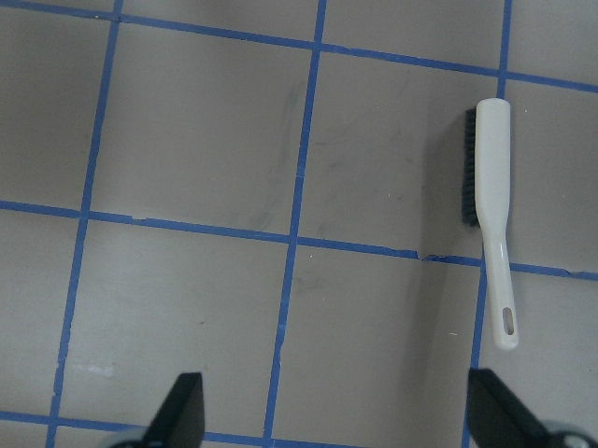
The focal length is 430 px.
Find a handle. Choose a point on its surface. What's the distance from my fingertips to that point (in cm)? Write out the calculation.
Where the fingertips would meet: pixel (333, 383), depth ~ 16.0 cm
Handle: pixel (503, 316), depth ~ 45.8 cm
Forward = object depth - fingertip depth = 45.8 - 16.0 = 29.8 cm
Right of the fingertips ~ 20.0 cm
Down from the fingertips ~ 4.2 cm
Total distance = sqrt(forward**2 + right**2 + down**2) = sqrt(29.8**2 + 20.0**2 + 4.2**2) = 36.1 cm
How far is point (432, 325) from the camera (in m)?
0.526
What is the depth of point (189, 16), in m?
0.524
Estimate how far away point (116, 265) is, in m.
0.504
